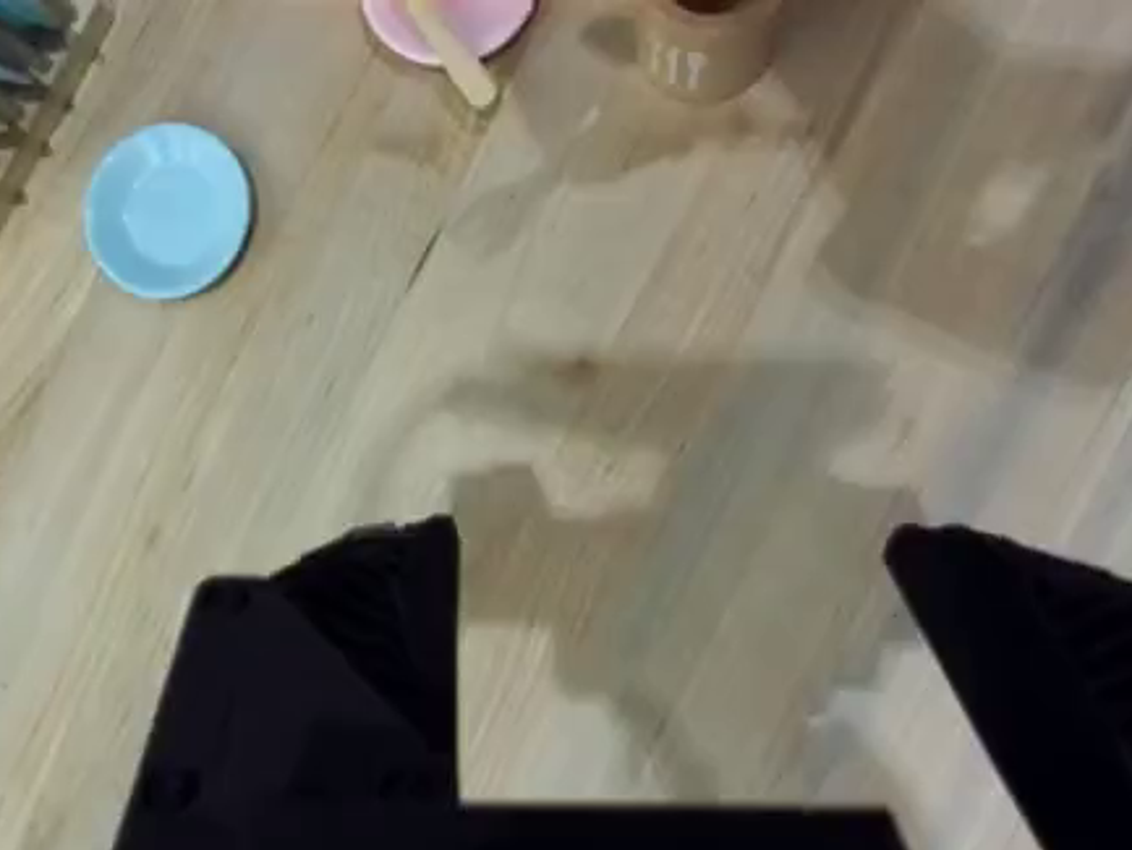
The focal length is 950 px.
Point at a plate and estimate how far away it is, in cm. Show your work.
Location: (168, 200)
Endpoints: (167, 124), (167, 299)
Span in pixels = 299 - 124 = 175 px
Actual span ≈ 7.9 cm
Distance from the camera = focal length · actual span / span in pixels = 950 · 7.9 / 175 = 42.9 cm
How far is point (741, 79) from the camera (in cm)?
38.7
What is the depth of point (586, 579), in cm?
40.0
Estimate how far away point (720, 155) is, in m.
0.396
